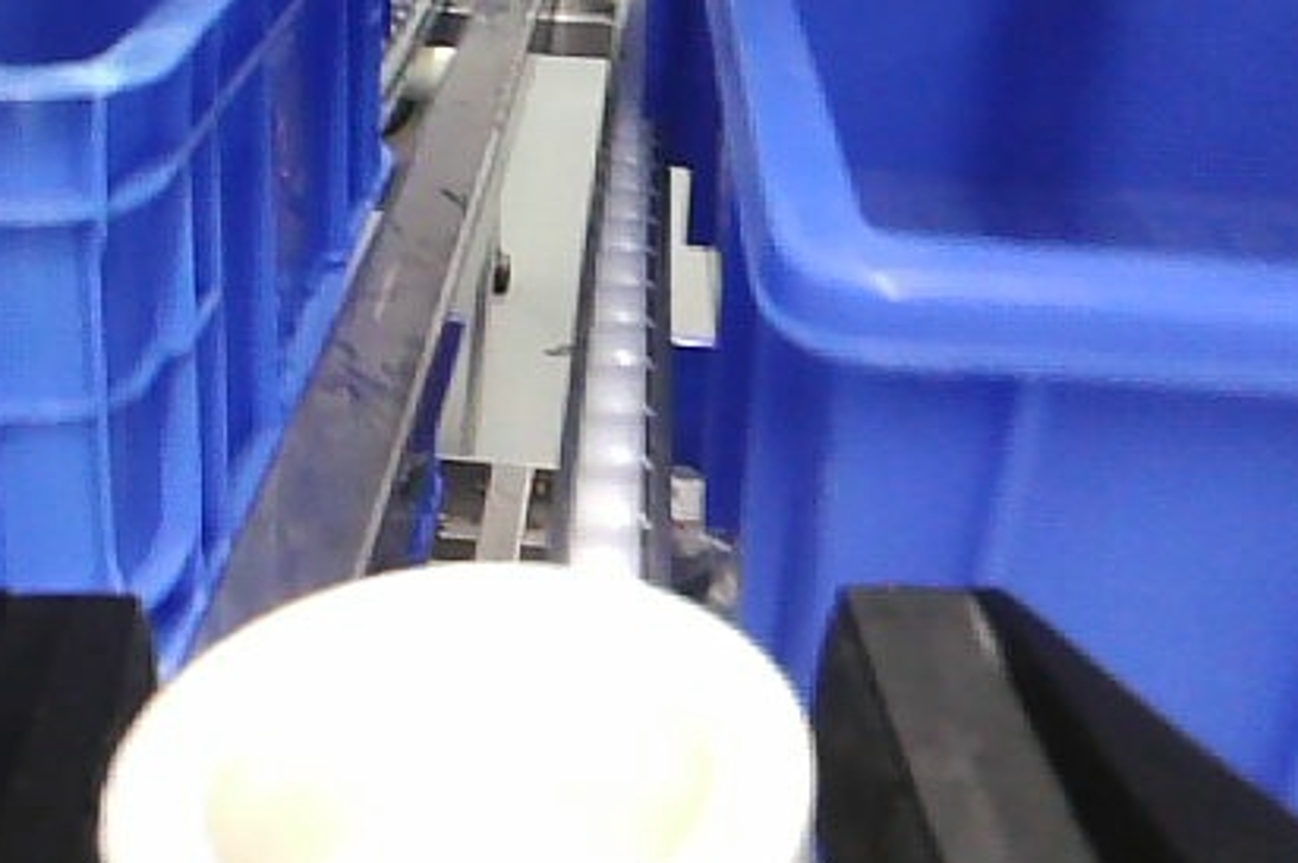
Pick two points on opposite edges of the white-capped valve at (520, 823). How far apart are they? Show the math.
Real span ≈ 3.9 cm
Opposite edges: (99, 823), (811, 823)
Span in pixels = 811 − 99 = 712 px
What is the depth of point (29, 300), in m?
0.329
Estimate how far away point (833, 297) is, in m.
0.249
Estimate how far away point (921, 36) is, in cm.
69.5
